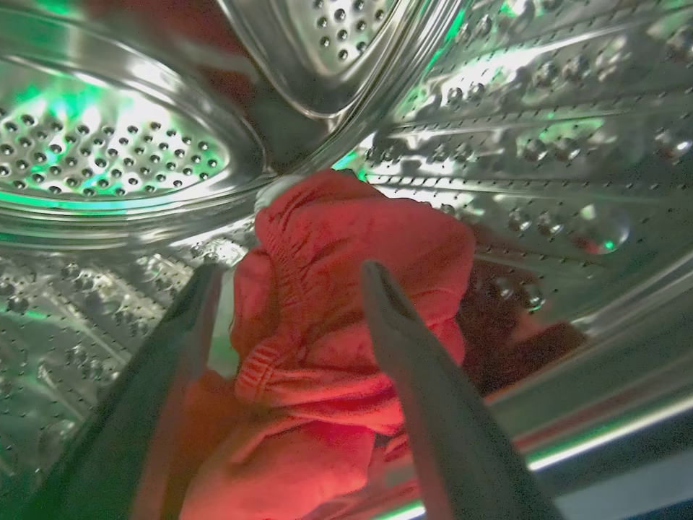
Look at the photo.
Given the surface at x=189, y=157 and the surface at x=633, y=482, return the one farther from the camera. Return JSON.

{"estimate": "surface at x=189, y=157"}

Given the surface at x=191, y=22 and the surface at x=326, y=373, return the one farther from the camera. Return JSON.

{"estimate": "surface at x=191, y=22"}

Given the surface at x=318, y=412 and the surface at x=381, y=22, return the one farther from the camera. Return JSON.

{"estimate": "surface at x=381, y=22"}

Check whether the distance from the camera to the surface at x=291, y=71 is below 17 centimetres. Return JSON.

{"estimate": false}

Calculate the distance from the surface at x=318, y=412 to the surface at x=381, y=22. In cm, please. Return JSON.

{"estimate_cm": 32.4}

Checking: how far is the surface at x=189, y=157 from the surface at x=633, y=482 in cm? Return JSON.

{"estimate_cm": 36.3}

